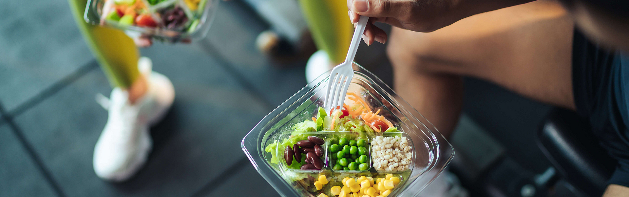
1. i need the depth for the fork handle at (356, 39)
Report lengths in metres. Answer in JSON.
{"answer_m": 0.380}
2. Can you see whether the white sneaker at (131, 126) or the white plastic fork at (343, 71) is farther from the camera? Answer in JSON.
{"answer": "white sneaker"}
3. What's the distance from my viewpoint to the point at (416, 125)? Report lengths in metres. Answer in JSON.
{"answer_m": 0.403}
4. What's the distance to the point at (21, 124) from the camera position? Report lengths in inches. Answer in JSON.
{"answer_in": 29.8}
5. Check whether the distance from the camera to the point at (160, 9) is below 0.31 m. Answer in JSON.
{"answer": false}
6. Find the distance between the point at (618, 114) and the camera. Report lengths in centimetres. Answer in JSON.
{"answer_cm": 39.8}
